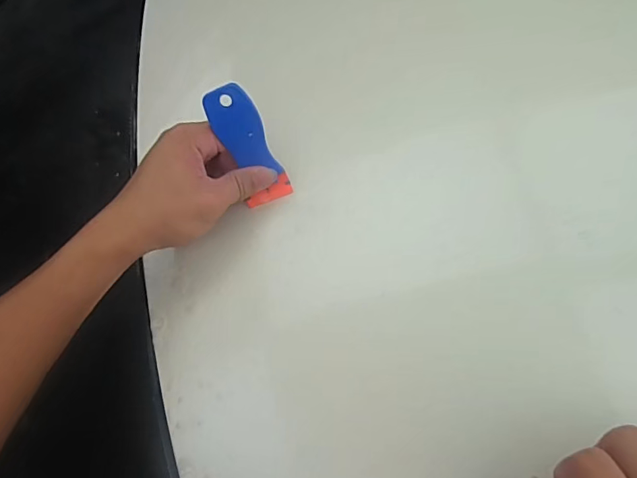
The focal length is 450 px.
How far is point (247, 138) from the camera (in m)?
0.345
